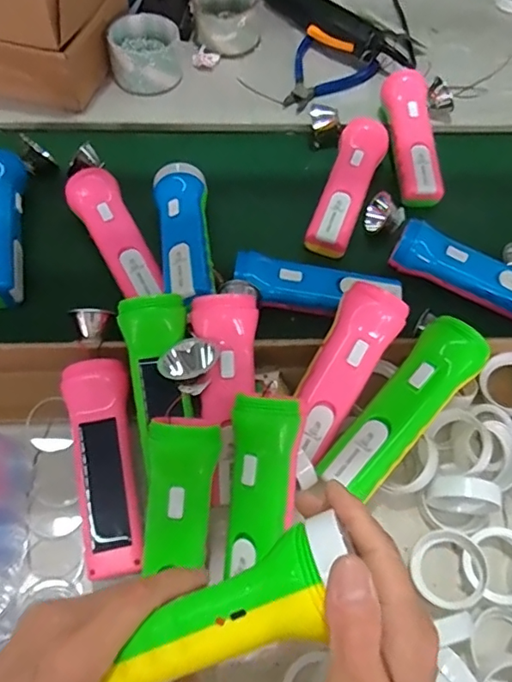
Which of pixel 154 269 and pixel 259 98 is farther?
pixel 259 98

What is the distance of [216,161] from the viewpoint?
62.8 centimetres

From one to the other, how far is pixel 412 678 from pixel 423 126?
542 millimetres

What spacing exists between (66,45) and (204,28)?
0.191 meters

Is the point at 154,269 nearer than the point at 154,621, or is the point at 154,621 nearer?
the point at 154,621

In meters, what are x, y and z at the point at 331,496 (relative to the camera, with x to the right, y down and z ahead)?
(0.038, 0.078, 0.272)

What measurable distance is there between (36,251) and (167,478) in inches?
14.44

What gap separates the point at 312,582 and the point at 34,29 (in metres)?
0.595

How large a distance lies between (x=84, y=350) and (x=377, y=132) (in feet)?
1.273

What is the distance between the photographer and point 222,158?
0.630 meters

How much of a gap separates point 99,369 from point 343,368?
190 millimetres

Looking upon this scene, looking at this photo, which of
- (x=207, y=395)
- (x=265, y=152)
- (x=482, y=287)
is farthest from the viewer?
(x=265, y=152)

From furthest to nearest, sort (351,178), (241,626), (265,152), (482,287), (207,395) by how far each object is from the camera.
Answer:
(265,152)
(351,178)
(482,287)
(207,395)
(241,626)

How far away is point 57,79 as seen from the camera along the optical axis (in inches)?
23.91

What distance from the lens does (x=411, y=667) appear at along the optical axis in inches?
8.85

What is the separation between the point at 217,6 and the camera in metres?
0.713

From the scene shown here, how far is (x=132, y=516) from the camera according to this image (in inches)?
15.51

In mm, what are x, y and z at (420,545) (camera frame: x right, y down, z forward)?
(125, 156, 413)

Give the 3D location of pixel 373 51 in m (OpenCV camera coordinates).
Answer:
(0.146, -0.362, 0.678)

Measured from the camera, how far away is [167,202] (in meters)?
0.519

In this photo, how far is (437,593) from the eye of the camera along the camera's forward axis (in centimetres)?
40.6

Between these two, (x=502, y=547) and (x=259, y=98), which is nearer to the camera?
(x=502, y=547)

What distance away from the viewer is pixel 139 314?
0.405 m
